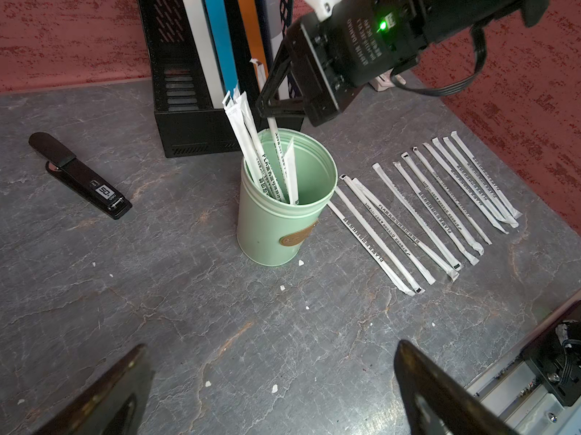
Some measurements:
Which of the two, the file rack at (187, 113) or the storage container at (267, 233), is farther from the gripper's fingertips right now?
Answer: the file rack
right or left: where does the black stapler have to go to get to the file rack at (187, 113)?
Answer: right
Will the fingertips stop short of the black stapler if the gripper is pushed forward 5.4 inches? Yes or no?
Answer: yes
